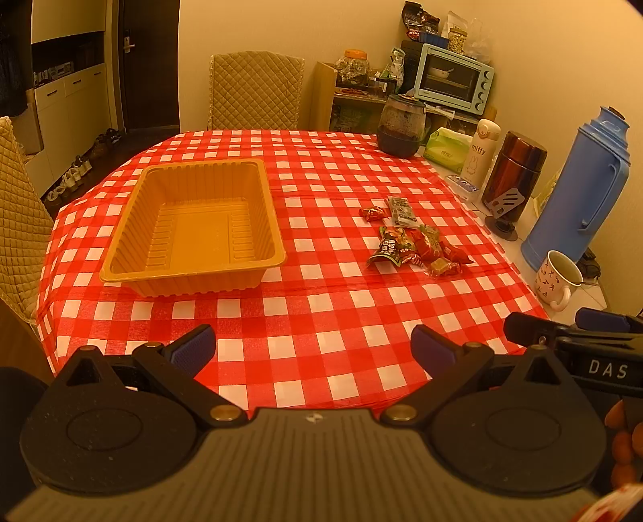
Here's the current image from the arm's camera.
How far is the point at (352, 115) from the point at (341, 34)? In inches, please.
18.9 inches
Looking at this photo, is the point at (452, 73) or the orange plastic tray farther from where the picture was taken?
the point at (452, 73)
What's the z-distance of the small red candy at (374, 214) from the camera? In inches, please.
20.3 inches
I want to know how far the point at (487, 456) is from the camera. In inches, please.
1.6 inches
